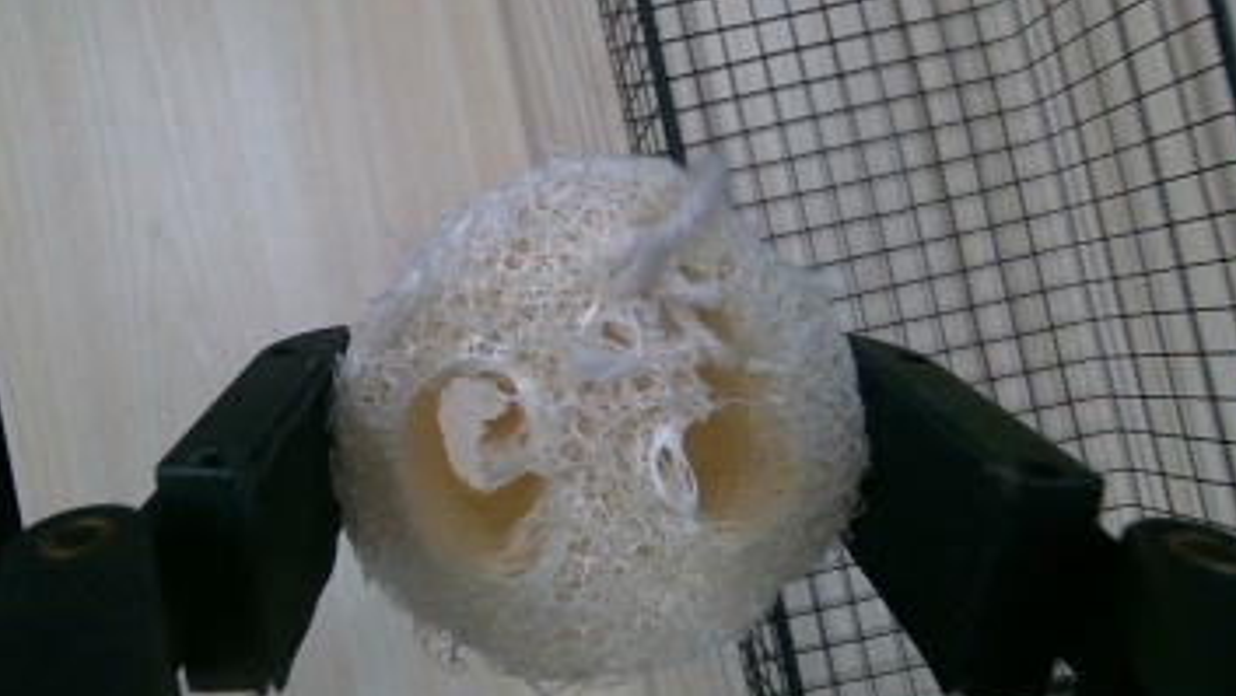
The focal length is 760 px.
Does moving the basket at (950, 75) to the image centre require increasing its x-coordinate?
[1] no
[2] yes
1
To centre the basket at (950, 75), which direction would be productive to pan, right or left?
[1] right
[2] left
1
